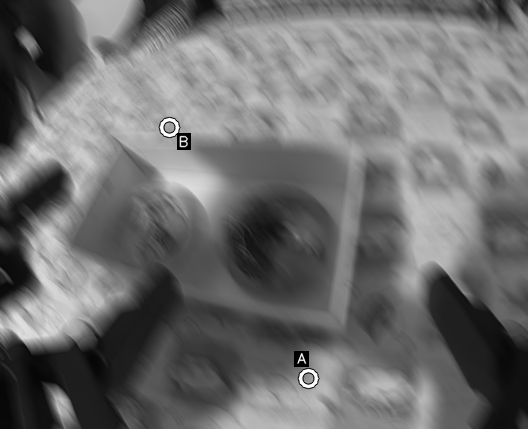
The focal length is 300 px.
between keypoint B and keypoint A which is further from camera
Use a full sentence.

For keypoint B versus keypoint A, the deeper object is keypoint B.

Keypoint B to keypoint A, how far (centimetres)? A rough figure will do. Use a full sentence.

The actual distance between keypoint B and keypoint A is close to 24 centimetres.

